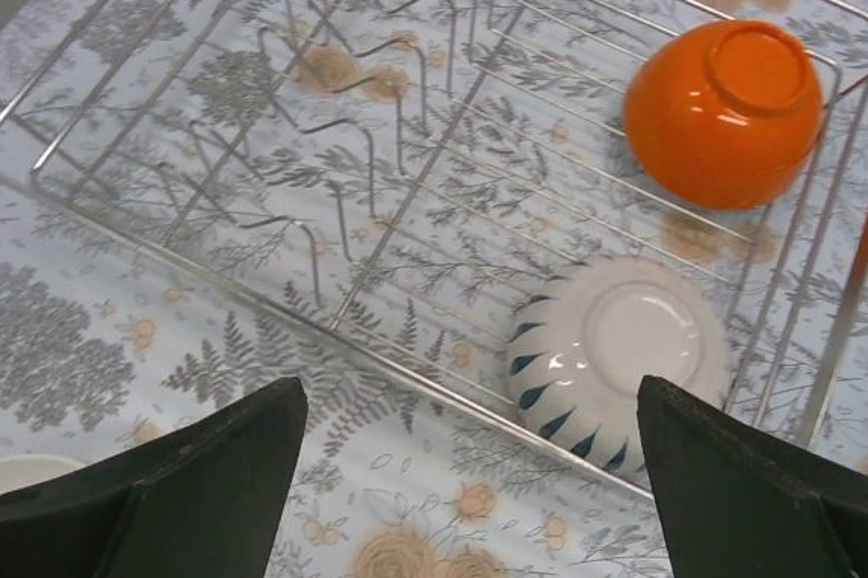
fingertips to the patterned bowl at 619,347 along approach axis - 3 inches.
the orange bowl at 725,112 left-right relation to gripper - Right.
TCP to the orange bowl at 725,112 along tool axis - 8 inches.
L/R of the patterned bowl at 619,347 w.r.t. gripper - Right.
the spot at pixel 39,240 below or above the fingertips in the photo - Above.
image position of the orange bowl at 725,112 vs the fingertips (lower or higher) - Higher.
